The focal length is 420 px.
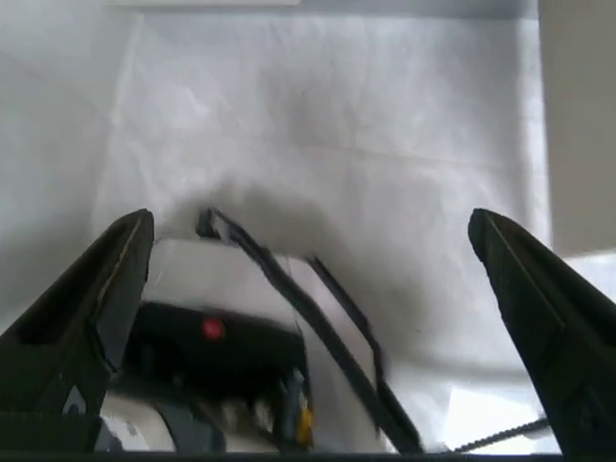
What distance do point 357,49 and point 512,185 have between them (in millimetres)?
387

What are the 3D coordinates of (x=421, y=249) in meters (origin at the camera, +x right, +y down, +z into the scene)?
(0.199, 0.033, 0.753)

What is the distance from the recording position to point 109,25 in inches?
34.76

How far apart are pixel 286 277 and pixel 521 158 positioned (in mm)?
471

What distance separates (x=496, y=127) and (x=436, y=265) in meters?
0.261

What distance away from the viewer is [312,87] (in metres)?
0.841

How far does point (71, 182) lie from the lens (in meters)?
0.864

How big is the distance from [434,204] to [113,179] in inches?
27.55

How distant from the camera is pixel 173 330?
0.573 m

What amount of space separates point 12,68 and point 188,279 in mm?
506

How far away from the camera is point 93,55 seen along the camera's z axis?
853mm

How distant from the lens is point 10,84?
2.280 ft

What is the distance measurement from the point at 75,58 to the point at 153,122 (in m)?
0.194

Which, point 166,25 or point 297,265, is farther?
point 166,25

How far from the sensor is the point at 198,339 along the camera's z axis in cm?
56.5

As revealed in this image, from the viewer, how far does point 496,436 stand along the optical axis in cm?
69.8

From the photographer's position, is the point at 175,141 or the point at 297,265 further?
the point at 175,141

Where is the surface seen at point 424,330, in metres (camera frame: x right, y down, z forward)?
(0.201, 0.174, 0.744)

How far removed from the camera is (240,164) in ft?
2.823

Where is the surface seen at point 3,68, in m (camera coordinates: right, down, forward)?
(-0.519, -0.277, 0.677)

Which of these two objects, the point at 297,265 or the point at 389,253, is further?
the point at 389,253
